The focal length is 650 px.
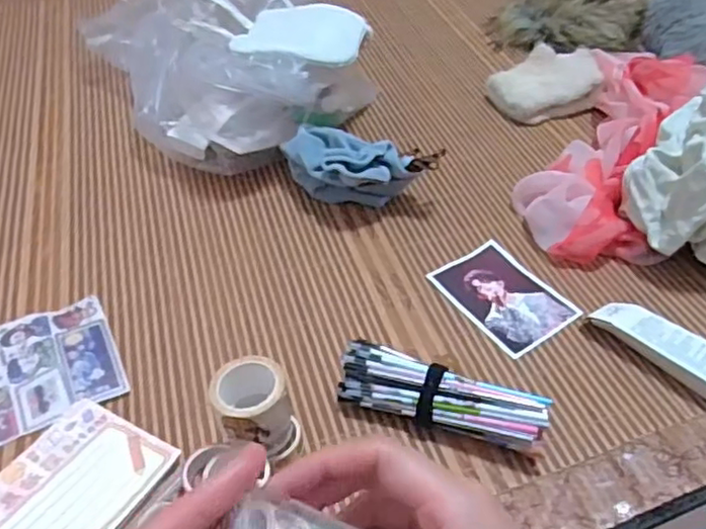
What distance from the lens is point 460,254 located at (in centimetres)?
55.1

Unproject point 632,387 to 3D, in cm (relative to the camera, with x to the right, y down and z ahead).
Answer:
(19.7, 8.7, 43.7)

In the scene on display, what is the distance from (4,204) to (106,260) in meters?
0.13

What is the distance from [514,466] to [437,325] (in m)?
0.13

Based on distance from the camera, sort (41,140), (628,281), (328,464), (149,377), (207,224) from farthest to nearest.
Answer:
(41,140) > (207,224) > (628,281) > (149,377) > (328,464)

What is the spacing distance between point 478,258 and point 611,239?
4.52 inches

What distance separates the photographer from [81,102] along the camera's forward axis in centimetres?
73.6

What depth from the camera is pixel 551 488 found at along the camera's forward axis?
1.272 ft

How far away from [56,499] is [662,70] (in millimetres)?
677

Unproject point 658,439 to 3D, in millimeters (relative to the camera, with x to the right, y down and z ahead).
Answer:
(199, 114, 401)

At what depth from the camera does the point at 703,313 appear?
495mm

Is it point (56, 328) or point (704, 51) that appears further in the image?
point (704, 51)

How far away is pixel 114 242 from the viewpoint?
577 mm

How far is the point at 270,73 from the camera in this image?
0.57 m

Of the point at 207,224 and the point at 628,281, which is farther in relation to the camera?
the point at 207,224

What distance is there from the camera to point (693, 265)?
20.71 inches

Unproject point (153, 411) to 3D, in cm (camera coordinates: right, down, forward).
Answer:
(-13.0, 9.7, 45.0)

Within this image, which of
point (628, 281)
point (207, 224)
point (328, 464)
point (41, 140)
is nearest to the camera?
point (328, 464)

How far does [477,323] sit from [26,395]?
315mm

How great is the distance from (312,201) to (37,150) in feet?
0.93

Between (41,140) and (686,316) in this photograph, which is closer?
(686,316)

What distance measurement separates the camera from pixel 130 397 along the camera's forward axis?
45.8cm

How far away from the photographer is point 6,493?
395 mm
